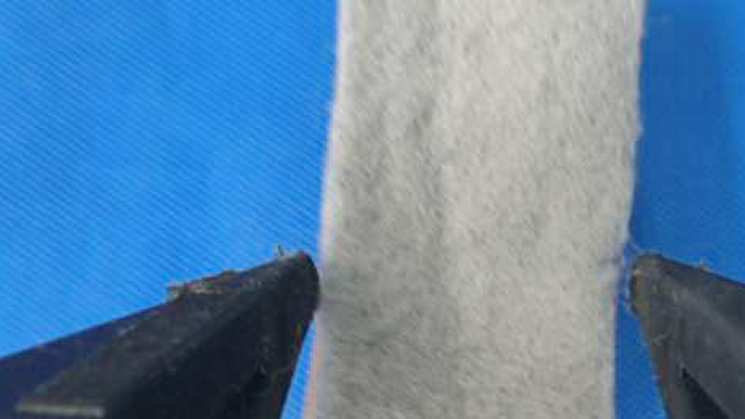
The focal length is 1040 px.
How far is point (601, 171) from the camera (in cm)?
17.8
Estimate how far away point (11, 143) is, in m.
0.212
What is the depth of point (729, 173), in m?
0.215
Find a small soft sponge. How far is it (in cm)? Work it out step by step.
Location: (480, 173)
Edge pixels: (323, 213), (625, 238)
Size in pixels = √((625 - 323)² + (238 - 213)²) = 303 px
Real size ≈ 5.3 cm
Depth = focal length · real size / size in pixels = 1040 · 5.3 / 303 = 18.2 cm
